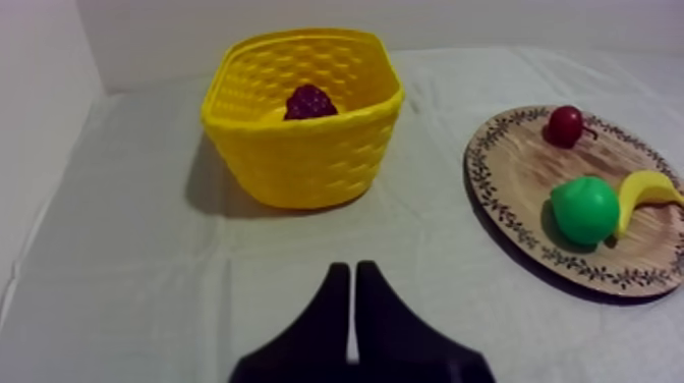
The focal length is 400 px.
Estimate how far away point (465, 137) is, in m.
0.491
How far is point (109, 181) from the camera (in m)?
0.454
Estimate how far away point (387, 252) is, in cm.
36.3
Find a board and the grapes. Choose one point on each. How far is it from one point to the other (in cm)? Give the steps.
Board: at (508, 153), depth: about 45.5 cm
Grapes: at (309, 101), depth: about 45.9 cm
Offset across the image: about 25.1 cm
Depth offset = 45.9 - 45.5 = 0.4 cm
Distance = sqrt(offset across the image^2 + depth offset^2) = sqrt(25.1^2 + 0.4^2) = 25.1 cm
